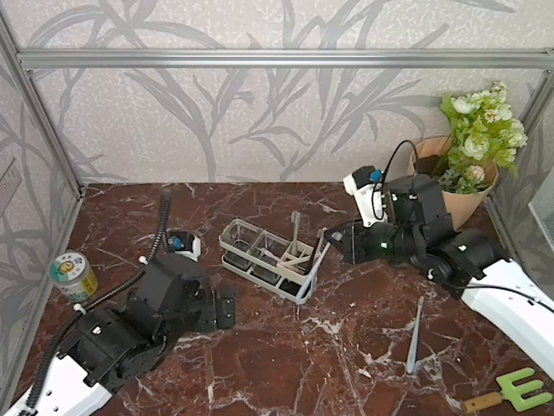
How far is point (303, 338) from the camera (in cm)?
94.4
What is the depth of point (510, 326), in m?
0.494
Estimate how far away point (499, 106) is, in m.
0.947
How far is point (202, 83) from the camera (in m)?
1.031
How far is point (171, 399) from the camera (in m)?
0.863
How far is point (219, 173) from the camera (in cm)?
124.7
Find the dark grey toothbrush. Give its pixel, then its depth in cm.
(296, 215), 91.8 cm
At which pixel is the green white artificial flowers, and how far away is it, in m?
(487, 140), 0.935 m
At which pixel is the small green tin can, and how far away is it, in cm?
(71, 273), 95.0 cm
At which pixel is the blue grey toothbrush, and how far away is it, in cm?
(412, 358), 90.7 cm
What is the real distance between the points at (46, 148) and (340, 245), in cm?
82.3
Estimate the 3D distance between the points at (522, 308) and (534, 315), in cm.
1.3
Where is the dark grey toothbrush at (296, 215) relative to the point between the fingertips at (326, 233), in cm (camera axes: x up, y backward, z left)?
3.5, -15.2, 4.4
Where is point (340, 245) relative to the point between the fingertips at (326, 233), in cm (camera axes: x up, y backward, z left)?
-1.9, 3.9, -1.7
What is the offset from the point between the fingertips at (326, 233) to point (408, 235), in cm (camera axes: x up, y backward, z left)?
0.1, 14.8, -9.4
